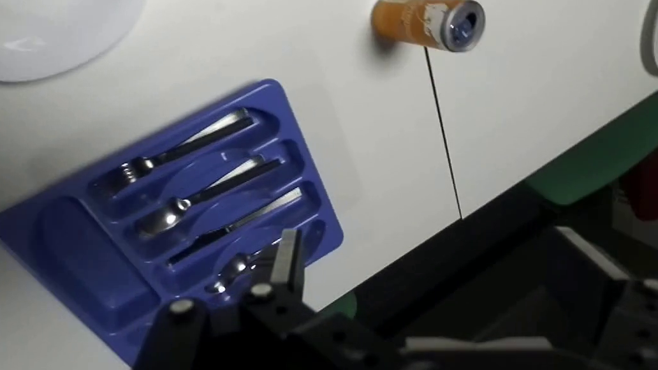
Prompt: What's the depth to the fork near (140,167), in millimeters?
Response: I'd estimate 522 millimeters.

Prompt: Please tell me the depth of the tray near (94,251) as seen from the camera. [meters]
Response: 0.549 meters, roughly.

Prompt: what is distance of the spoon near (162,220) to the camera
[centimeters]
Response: That's 55.8 centimeters.

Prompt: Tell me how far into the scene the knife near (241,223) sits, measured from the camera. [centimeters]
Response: Roughly 62.4 centimeters.

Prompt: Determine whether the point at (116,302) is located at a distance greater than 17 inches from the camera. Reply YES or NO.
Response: YES.

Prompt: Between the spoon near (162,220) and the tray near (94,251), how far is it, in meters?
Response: About 0.090 meters, straight-line.

